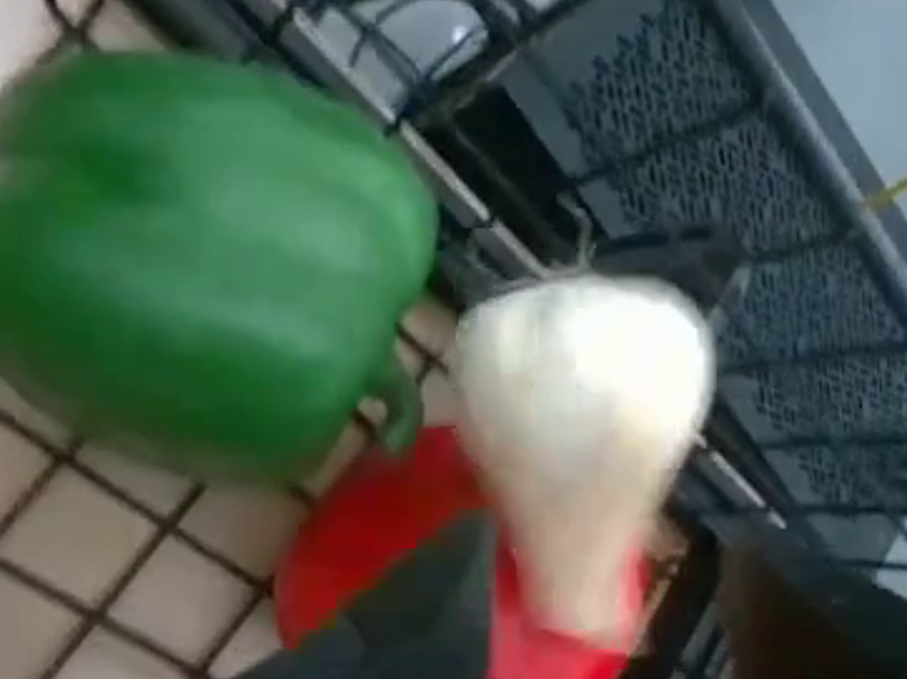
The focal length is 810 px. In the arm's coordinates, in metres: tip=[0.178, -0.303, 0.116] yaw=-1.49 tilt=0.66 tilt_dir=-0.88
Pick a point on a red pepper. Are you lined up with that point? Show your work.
Red pepper: pixel (352, 534)
Going straight down, the gripper lands at: (421, 495)
Gap right in the image ≈ -0.012 m
Gap up in the image ≈ -0.008 m
Image right, in the arm's axes = (cos(yaw), sin(yaw)) = (cos(-1.49), sin(-1.49)) = (0.081, -0.997)
Image up, in the arm's axes = (-sin(yaw), cos(yaw)) = (0.997, 0.081)
Move = gap right * image right + gap up * image up = -0.012 * (0.081, -0.997) + (-0.008) * (0.997, 0.081) = (-0.009, 0.011) m
Goal = tip + move = (0.178, -0.303) + (-0.009, 0.011) = (0.169, -0.292) m
Distance to move = sqrt((-0.009)^2 + 0.011^2) = 0.014 m
Lined up (within 0.02 m)? 0.014 < 0.02, so yes
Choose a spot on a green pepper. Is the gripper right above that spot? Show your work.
Green pepper: pixel (186, 264)
Going straight down, the gripper lands at: (421, 495)
Gap right in the image ≈ -0.048 m
Gap up in the image ≈ 0.039 m
Image right, in the arm's axes = (cos(yaw), sin(yaw)) = (cos(-1.49), sin(-1.49)) = (0.081, -0.997)
Image up, in the arm's axes = (-sin(yaw), cos(yaw)) = (0.997, 0.081)
Move = gap right * image right + gap up * image up = -0.048 * (0.081, -0.997) + 0.039 * (0.997, 0.081) = (0.035, 0.051) m
Goal = tip + move = (0.178, -0.303) + (0.035, 0.051) = (0.213, -0.252) m
Distance to move = sqrt(0.035^2 + 0.051^2) = 0.062 m
Lined up (within 0.02 m)? 0.062 >= 0.02, so no
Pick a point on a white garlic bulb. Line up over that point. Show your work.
White garlic bulb: pixel (587, 449)
Going straight down, the gripper lands at: (421, 495)
Gap right in the image ≈ 0.014 m
Gap up in the image ≈ 0.011 m
Image right, in the arm's axes = (cos(yaw), sin(yaw)) = (cos(-1.49), sin(-1.49)) = (0.081, -0.997)
Image up, in the arm's axes = (-sin(yaw), cos(yaw)) = (0.997, 0.081)
Move = gap right * image right + gap up * image up = 0.014 * (0.081, -0.997) + 0.011 * (0.997, 0.081) = (0.012, -0.013) m
Goal = tip + move = (0.178, -0.303) + (0.012, -0.013) = (0.190, -0.316) m
Distance to move = sqrt(0.012^2 + (-0.013)^2) = 0.018 m
Lined up before moving (within 0.02 m)? 0.018 < 0.02, so yes
